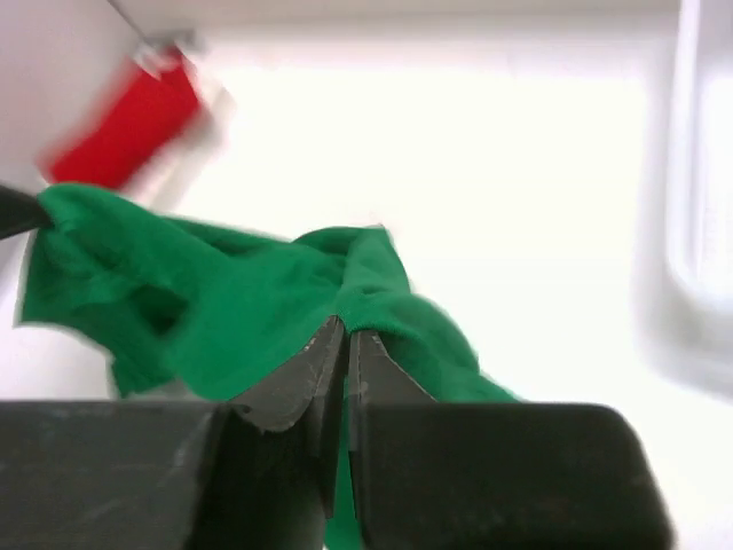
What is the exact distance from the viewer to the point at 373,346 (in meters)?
0.118

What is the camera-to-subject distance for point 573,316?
1.274 ft

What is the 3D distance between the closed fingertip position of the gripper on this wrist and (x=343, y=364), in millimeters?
27

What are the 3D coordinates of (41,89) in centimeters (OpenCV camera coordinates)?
(-49.2, -28.5, 67.4)

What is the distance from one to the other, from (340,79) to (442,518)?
62.6 cm

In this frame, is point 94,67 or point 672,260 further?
point 94,67

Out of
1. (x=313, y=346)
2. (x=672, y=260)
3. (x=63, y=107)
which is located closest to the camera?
(x=313, y=346)

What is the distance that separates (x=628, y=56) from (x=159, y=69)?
578mm

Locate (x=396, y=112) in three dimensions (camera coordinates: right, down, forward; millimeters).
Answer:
(34, -198, 538)

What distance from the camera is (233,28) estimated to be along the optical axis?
0.702m

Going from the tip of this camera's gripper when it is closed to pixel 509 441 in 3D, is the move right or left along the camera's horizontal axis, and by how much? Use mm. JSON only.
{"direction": "right", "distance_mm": 17}

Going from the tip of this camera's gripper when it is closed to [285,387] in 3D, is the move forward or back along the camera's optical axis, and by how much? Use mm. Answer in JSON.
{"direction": "back", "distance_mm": 60}

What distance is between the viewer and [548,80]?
490 millimetres

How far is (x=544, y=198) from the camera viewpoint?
438 mm

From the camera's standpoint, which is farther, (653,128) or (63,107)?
(63,107)

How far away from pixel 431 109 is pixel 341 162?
0.120 m

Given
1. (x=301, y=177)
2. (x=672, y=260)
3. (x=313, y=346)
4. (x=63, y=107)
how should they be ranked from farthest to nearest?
(x=63, y=107)
(x=301, y=177)
(x=672, y=260)
(x=313, y=346)

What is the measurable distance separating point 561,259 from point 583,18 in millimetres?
301

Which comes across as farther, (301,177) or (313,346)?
(301,177)

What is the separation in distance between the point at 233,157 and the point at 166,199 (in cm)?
10.7

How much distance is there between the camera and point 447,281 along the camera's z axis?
0.436 m

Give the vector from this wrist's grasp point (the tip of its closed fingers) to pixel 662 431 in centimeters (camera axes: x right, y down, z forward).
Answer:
(22.8, 9.8, 18.9)

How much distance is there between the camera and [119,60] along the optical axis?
776mm

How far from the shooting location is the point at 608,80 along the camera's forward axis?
0.467 m

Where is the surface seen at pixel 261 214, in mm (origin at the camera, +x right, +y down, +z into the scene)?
(-128, -77, 541)

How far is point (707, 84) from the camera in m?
0.424

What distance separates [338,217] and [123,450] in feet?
1.570
